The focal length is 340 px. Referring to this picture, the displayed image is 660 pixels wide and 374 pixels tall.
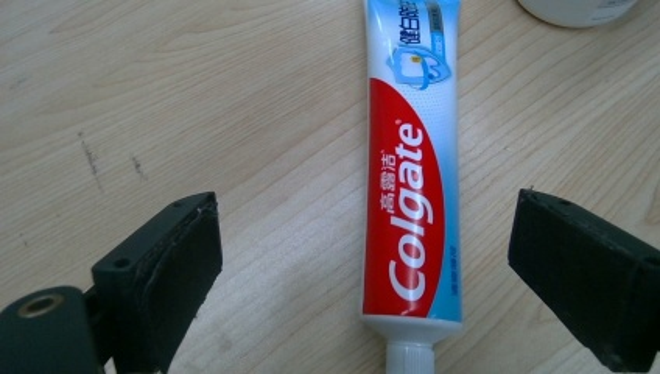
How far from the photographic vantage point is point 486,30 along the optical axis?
0.194 m

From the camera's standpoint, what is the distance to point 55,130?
0.187 metres

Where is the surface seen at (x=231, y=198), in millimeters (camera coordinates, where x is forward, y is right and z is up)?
(168, -49, -6)

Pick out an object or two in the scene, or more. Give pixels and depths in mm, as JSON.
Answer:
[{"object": "tube", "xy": [413, 179], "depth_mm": 131}, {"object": "cap", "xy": [410, 357], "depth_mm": 117}]

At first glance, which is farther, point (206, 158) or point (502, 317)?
point (206, 158)

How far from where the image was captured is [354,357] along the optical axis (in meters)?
0.141

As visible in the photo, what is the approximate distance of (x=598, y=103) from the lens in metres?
0.174

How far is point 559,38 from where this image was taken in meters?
0.189

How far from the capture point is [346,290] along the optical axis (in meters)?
0.150

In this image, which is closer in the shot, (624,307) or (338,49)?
(624,307)

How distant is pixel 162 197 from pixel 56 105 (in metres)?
0.092

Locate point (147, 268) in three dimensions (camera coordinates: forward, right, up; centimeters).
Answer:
(6.3, -3.4, -1.5)

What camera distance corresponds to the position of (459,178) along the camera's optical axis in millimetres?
165

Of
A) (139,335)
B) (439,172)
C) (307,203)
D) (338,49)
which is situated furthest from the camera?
(338,49)

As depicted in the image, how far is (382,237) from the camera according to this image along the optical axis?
0.126 m

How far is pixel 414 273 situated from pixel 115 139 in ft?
0.556

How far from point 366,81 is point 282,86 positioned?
0.047 m

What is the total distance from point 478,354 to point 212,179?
0.145 meters
